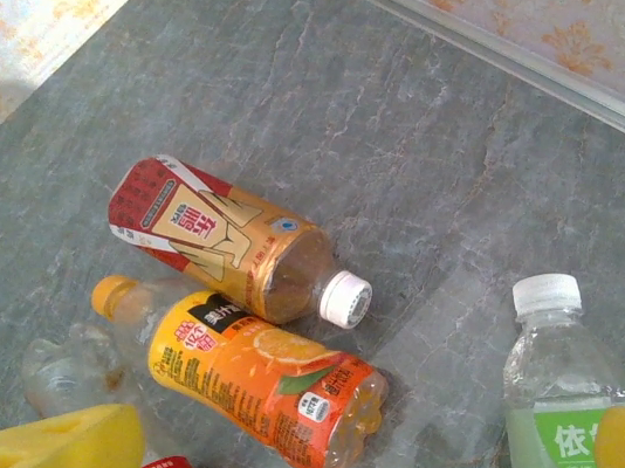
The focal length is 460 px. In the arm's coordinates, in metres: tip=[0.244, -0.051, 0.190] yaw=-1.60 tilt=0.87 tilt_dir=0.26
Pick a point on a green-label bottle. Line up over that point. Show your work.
Green-label bottle: pixel (562, 412)
Going straight down, the gripper lands at: (472, 429)
Error right in the image ≈ 0.045 m
Error up in the image ≈ 0.006 m
Image right, in the arm's axes = (cos(yaw), sin(yaw)) = (cos(-1.60), sin(-1.60)) = (-0.029, -1.000)
Image up, in the arm's axes = (-sin(yaw), cos(yaw)) = (1.000, -0.029)
Move = error right * image right + error up * image up = 0.045 * (-0.029, -1.000) + 0.006 * (1.000, -0.029) = (0.005, -0.045) m
New position = tip + move = (0.244, -0.051) + (0.005, -0.045) = (0.249, -0.096) m
Distance to move = sqrt(0.005^2 + (-0.045)^2) = 0.045 m
Lined up before moving (within 0.02 m)? 0.045 >= 0.02, so no
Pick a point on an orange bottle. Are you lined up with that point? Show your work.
Orange bottle: pixel (263, 382)
Going straight down, the gripper lands at: (472, 429)
Error right in the image ≈ -0.094 m
Error up in the image ≈ 0.022 m
Image right, in the arm's axes = (cos(yaw), sin(yaw)) = (cos(-1.60), sin(-1.60)) = (-0.029, -1.000)
Image up, in the arm's axes = (-sin(yaw), cos(yaw)) = (1.000, -0.029)
Move = error right * image right + error up * image up = -0.094 * (-0.029, -1.000) + 0.022 * (1.000, -0.029) = (0.025, 0.093) m
New position = tip + move = (0.244, -0.051) + (0.025, 0.093) = (0.269, 0.042) m
Distance to move = sqrt(0.025^2 + 0.093^2) = 0.096 m
Lined up (within 0.02 m)? 0.096 >= 0.02, so no
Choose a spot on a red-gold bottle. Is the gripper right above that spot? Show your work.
Red-gold bottle: pixel (217, 241)
Going straight down, the gripper lands at: (472, 429)
Error right in the image ≈ -0.129 m
Error up in the image ≈ 0.101 m
Image right, in the arm's axes = (cos(yaw), sin(yaw)) = (cos(-1.60), sin(-1.60)) = (-0.029, -1.000)
Image up, in the arm's axes = (-sin(yaw), cos(yaw)) = (1.000, -0.029)
Move = error right * image right + error up * image up = -0.129 * (-0.029, -1.000) + 0.101 * (1.000, -0.029) = (0.105, 0.126) m
New position = tip + move = (0.244, -0.051) + (0.105, 0.126) = (0.349, 0.075) m
Distance to move = sqrt(0.105^2 + 0.126^2) = 0.164 m
Lined up (within 0.02 m)? 0.164 >= 0.02, so no
